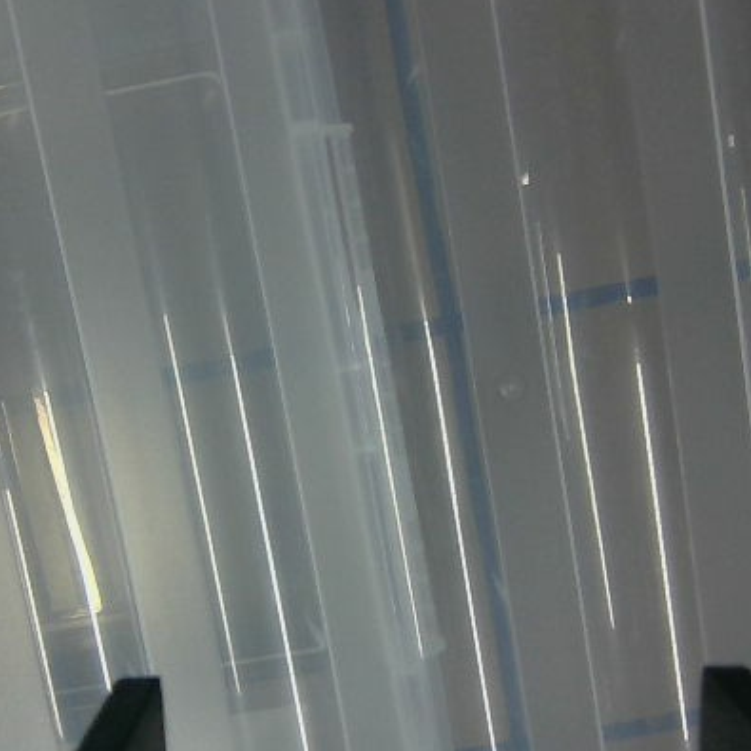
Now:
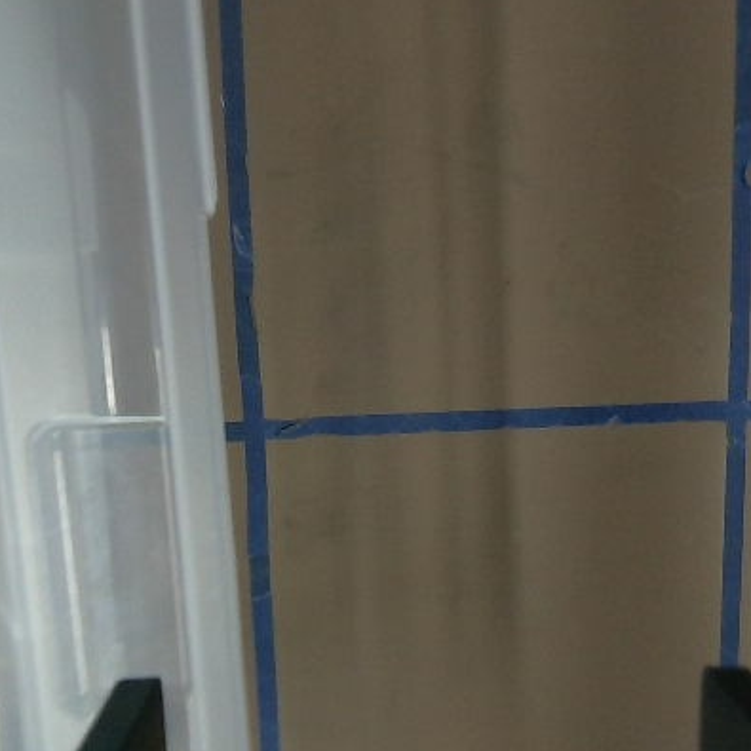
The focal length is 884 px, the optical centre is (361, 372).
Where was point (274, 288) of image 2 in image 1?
[456, 190]
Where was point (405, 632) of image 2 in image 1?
[618, 496]
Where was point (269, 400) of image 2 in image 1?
[464, 294]
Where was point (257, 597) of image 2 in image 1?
[476, 481]
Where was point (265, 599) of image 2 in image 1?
[483, 482]
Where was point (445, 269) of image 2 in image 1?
[612, 147]
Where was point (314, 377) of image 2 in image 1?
[503, 267]
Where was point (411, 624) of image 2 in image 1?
[623, 488]
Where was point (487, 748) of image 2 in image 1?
[710, 598]
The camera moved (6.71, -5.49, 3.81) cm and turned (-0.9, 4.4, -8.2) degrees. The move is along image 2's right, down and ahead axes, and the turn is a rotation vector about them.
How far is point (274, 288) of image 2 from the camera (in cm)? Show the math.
Same point in image 1: (456, 190)
Lens distortion: small
With the camera's turn undone = (456, 190) rotated by (0.9, -4.4, 8.2) degrees = (414, 187)
Shift in x = 414 - 274 = 140 px
Pixels from centre = 414 - 361 = 53 px
Depth = (focal length * move right - pixels from centre * move ahead) / shift = (884 * 6.71 - 53 * 3.81) / 140 = (5931.64 - 201.93) / 140 = 5729.71 / 140 = 40.9 cm
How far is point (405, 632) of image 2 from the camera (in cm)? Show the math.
Same point in image 1: (618, 496)
Lens distortion: small
With the camera's turn undone = (618, 496) rotated by (0.9, -4.4, 8.2) degrees = (527, 510)
Shift in x = 527 - 405 = 122 px
Pixels from centre = 527 - 361 = 166 px
Depth = (focal length * move right - pixels from centre * move ahead) / shift = (884 * 6.71 - 166 * 3.81) / 122 = (5931.64 - 632.46) / 122 = 5299.18 / 122 = 43.4 cm
